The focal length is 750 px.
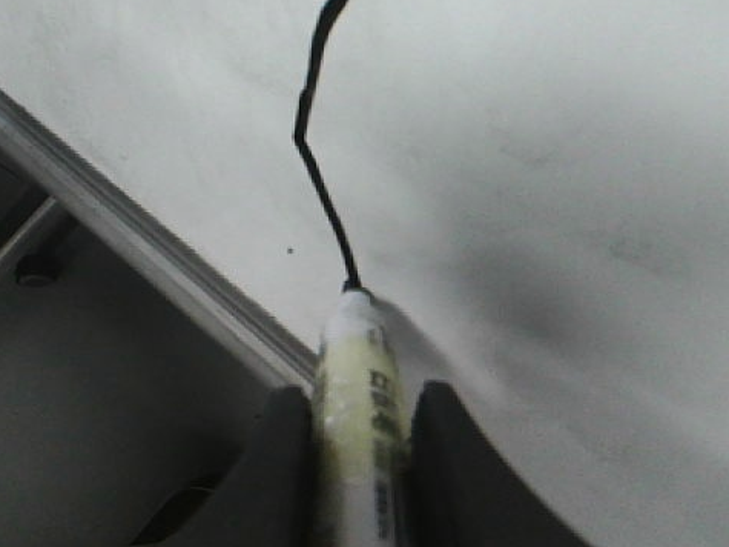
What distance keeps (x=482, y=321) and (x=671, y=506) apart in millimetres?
55

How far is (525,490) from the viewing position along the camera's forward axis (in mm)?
85

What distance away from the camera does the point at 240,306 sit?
21.8 centimetres

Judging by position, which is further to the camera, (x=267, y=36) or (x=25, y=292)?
(x=25, y=292)

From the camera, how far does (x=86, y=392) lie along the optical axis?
1255 mm

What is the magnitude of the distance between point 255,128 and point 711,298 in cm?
11.3

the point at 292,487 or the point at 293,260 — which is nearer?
the point at 292,487

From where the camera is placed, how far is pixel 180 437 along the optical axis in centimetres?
119.3

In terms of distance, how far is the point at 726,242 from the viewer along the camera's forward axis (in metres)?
0.132

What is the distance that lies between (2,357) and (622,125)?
1.355 metres

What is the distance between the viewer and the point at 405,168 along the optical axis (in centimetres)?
16.7

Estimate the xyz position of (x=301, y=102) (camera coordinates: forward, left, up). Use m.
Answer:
(0.177, 0.015, 0.041)

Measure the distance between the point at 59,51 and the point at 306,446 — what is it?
18.3 cm

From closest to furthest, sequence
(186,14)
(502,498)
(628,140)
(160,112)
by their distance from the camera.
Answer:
(502,498) → (628,140) → (186,14) → (160,112)

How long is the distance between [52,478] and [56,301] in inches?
11.53

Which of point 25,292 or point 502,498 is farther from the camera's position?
point 25,292

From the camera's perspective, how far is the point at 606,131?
13.6cm

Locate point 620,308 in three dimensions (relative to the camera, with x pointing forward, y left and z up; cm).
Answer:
(15.0, -5.1, -0.7)

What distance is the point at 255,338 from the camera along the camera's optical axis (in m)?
0.216

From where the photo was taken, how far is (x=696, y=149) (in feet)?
0.420

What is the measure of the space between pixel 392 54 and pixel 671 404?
0.300 feet

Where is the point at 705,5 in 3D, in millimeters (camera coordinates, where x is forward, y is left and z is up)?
(119, -54, 43)

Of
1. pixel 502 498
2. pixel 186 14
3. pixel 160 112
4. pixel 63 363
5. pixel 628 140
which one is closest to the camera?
pixel 502 498
